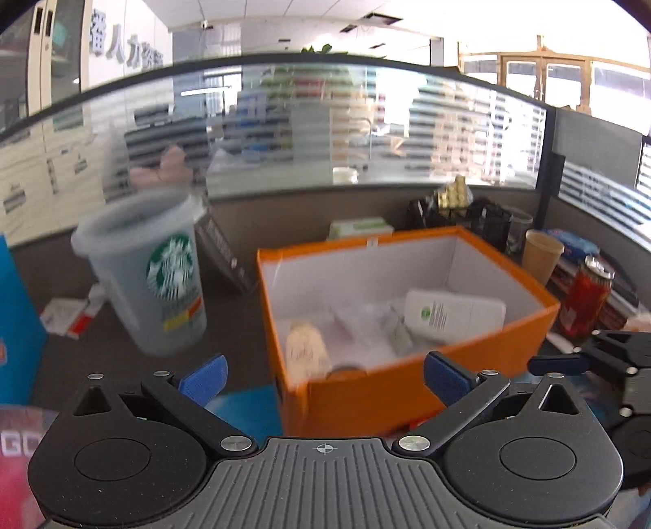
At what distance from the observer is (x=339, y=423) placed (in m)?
0.22

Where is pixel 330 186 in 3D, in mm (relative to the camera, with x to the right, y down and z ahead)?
(7, -151, 473)

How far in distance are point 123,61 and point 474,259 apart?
3105 mm

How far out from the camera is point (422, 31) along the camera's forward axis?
369.4cm

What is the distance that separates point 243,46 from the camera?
143.86 inches

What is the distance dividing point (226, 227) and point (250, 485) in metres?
0.45

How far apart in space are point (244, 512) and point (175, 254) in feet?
0.96

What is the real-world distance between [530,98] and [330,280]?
59.5cm

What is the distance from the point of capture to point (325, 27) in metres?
3.80

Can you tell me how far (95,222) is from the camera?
0.27 meters

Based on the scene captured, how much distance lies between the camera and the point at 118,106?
1.031 ft

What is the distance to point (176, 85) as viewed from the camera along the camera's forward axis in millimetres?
329

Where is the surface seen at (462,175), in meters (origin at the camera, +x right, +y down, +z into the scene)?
(0.259, -0.200, 0.514)

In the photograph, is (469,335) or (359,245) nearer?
(469,335)

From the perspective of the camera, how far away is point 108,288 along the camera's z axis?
0.884 ft

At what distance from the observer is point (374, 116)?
431mm

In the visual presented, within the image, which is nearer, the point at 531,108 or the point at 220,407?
the point at 220,407

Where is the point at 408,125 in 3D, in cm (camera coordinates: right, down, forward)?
(13.9, -26.2, 45.2)

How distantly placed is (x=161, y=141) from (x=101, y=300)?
0.28 metres

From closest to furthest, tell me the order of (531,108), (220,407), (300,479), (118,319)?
(300,479), (220,407), (118,319), (531,108)

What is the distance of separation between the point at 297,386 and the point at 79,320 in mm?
436

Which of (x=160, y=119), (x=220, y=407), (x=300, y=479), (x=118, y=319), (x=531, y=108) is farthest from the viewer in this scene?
(x=531, y=108)

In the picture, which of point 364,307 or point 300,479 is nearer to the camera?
point 300,479
